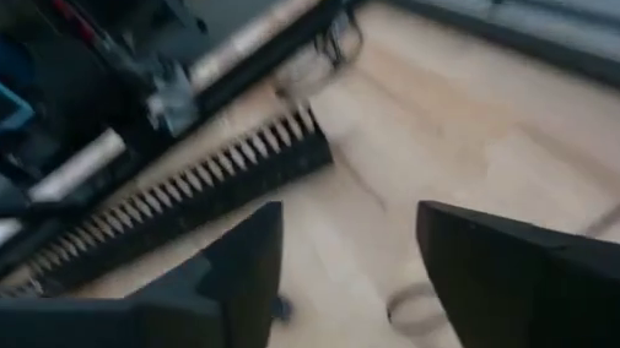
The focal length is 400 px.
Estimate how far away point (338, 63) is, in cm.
48.1
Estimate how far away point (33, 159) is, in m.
2.300
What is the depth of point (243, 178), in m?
0.388
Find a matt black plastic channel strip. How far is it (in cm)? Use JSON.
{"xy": [281, 151], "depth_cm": 37.5}
